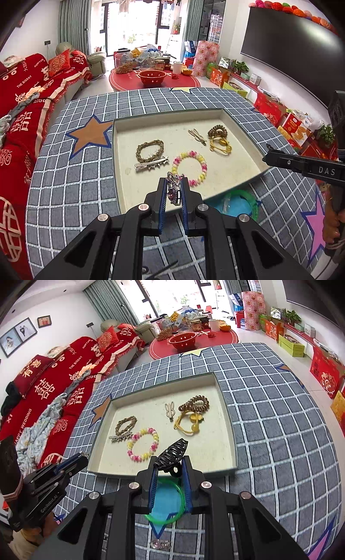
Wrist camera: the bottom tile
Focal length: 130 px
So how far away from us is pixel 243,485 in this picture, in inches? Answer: Pixel 243,485 sits about 6.2 in away.
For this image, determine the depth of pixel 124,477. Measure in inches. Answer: Looks like 8.7 in.
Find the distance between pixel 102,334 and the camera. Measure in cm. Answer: About 163.2 cm from the camera.
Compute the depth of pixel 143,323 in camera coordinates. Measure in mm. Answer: Close to 2130 mm.
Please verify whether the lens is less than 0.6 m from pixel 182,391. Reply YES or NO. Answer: YES
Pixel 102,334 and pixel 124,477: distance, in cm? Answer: About 241.5 cm, straight-line.
